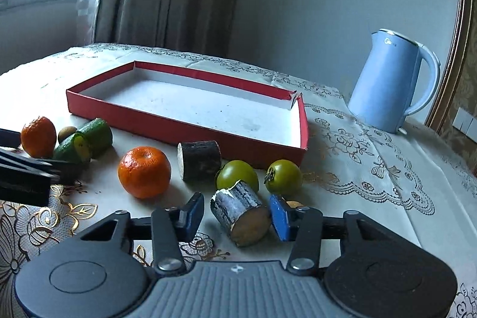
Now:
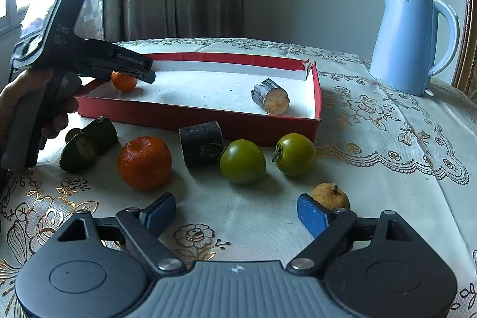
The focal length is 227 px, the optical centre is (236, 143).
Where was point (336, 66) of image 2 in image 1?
[317, 98]
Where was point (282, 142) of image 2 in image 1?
[274, 167]
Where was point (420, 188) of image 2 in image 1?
[390, 215]
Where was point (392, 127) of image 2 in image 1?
[367, 160]
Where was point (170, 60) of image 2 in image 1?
[163, 72]
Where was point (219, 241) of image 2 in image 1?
[220, 251]
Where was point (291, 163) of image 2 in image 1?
[281, 186]
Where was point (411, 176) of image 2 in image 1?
[382, 205]
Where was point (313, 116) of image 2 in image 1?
[299, 146]
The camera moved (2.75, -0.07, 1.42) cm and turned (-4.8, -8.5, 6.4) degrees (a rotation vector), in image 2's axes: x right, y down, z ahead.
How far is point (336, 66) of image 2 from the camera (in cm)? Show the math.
In image 1: (317, 98)
Lens distortion: too large to triangulate
Depth ≈ 45.7 cm
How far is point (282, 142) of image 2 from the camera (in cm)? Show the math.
In image 1: (274, 167)
Lens distortion: small
With the camera's turn undone = (274, 167) rotated by (4.8, 8.5, -6.4) degrees = (311, 142)
Disparity in x = 311 - 282 = 29 px
Pixels from centre = 311 - 236 = 75 px
Depth = (focal length * move right - pixels from centre * move ahead) / disparity = (227 * 2.75 - 75 * 1.42) / 29 = (624.25 - 106.5) / 29 = 517.75 / 29 = 17.9 cm
